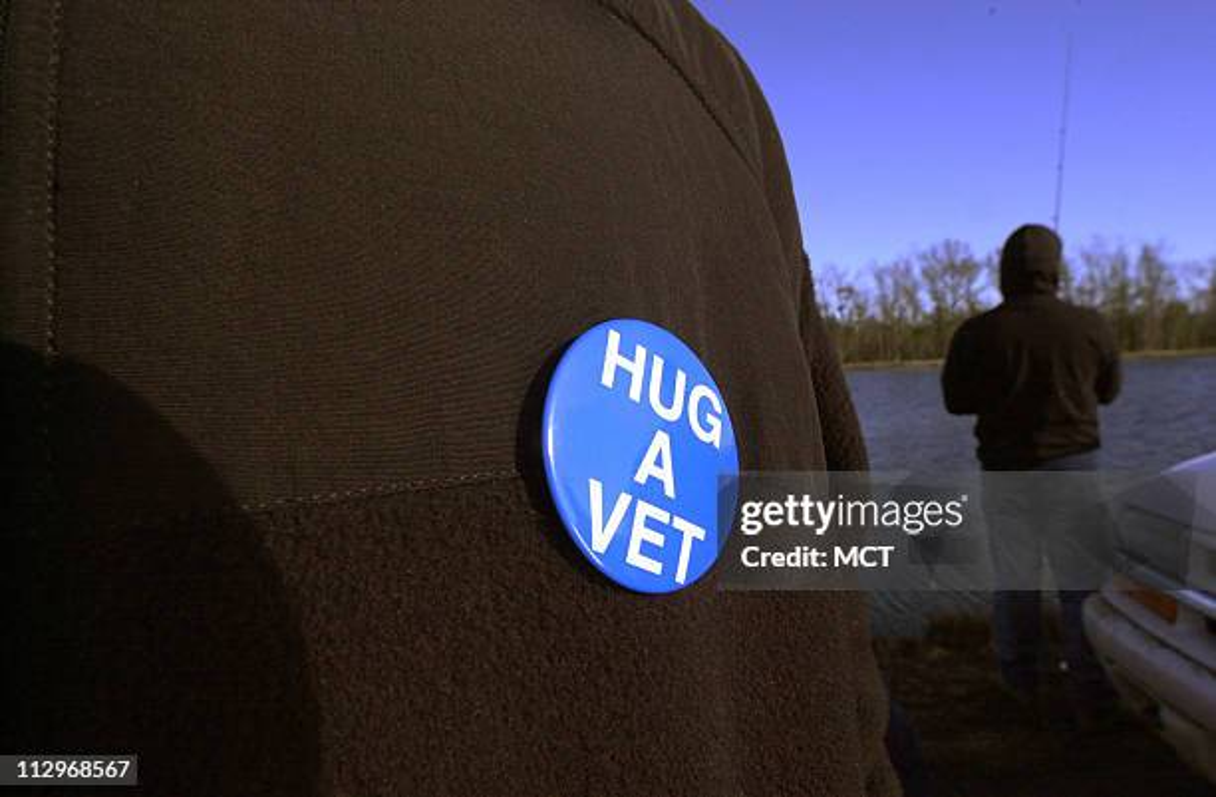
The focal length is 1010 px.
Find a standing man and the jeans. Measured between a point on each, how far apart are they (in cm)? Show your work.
Standing man: pixel (1038, 432), depth ≈ 356.9 cm
Jeans: pixel (1069, 559), depth ≈ 352.1 cm
Offset in the image plane ≈ 45.3 cm
Depth offset = 356.9 − 352.1 = 4.8 cm
Straight-line distance = √(offset in the image plane² + depth offset²) = √(45.3² + 4.8²) = 45.6 cm
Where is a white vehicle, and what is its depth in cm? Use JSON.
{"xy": [1165, 609], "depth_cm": 281.8}
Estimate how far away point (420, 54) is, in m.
1.017
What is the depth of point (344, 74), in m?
0.993
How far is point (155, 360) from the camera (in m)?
0.958
